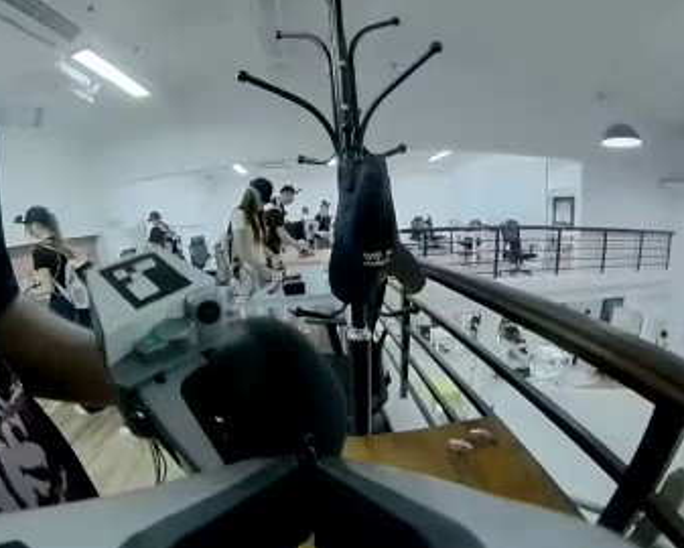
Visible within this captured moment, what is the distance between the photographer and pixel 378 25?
2.022 feet

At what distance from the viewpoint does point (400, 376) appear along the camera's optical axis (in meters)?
1.792

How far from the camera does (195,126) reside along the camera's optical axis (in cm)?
391.5

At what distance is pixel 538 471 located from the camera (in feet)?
1.602

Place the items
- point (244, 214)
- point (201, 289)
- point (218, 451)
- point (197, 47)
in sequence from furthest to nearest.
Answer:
point (197, 47) → point (244, 214) → point (201, 289) → point (218, 451)

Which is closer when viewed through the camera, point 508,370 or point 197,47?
point 508,370

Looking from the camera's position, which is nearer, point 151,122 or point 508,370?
point 508,370

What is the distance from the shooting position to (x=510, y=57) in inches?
131.36

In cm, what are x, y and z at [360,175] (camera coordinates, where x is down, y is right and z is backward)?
(-17.5, 3.4, -53.9)

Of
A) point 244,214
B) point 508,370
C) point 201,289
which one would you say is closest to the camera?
point 201,289

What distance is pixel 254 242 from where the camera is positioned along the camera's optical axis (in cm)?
229.5

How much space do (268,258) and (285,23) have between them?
269.5cm

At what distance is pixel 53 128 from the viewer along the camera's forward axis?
2960 mm

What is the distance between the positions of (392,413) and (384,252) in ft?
4.821

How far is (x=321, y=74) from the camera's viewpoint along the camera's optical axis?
3.660 metres

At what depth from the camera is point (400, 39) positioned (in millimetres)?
3219

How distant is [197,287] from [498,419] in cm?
75.6

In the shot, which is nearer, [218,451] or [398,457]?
[218,451]

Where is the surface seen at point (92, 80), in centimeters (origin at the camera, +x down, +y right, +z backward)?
(-199.7, -236.7, -219.9)

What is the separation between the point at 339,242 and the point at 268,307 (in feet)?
5.255

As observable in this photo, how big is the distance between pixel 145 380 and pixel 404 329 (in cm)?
167.4

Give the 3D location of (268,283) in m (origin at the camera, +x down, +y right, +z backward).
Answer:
(0.066, -0.563, -2.318)

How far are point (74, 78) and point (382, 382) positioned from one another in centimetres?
354.8
